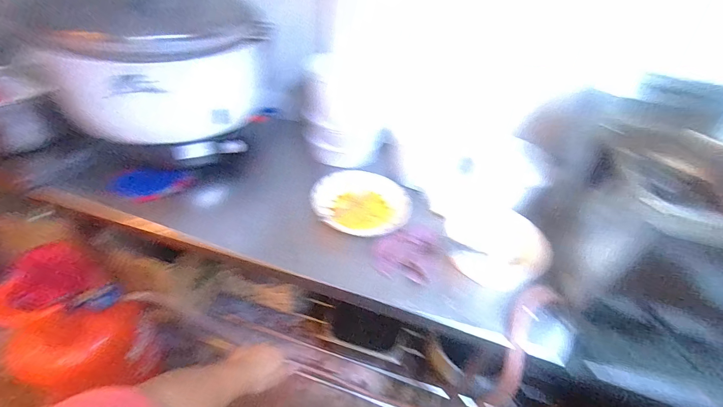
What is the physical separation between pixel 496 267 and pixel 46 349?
1157 millimetres

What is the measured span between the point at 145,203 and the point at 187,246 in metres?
0.242

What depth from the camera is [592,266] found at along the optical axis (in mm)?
645

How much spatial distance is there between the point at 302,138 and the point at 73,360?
884 millimetres

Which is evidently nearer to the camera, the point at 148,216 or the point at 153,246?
the point at 148,216

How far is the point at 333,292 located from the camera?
3.972 ft

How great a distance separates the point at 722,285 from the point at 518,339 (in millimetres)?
483

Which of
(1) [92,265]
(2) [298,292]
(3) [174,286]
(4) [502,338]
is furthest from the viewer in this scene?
(2) [298,292]

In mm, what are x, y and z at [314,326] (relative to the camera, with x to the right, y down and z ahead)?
(-177, 463, 1253)

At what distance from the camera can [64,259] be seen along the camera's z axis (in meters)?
0.897

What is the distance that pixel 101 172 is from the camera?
0.836m

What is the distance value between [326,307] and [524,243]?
742mm

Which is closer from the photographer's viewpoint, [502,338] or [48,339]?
[502,338]

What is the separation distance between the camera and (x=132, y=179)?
0.851 meters

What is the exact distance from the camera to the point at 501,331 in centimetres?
65.3

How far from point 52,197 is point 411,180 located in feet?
2.963

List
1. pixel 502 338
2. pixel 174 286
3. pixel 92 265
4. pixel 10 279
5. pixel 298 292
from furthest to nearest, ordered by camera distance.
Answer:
pixel 298 292 → pixel 174 286 → pixel 92 265 → pixel 10 279 → pixel 502 338

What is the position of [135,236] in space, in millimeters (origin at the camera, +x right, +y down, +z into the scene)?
(-684, 99, 1010)

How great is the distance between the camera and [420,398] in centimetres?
115.8

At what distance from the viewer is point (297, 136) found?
108.7 centimetres

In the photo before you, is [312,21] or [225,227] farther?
[225,227]

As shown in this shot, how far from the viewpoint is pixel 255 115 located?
95.2cm

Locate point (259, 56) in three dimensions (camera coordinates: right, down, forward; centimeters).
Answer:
(-26.2, -37.7, 85.7)
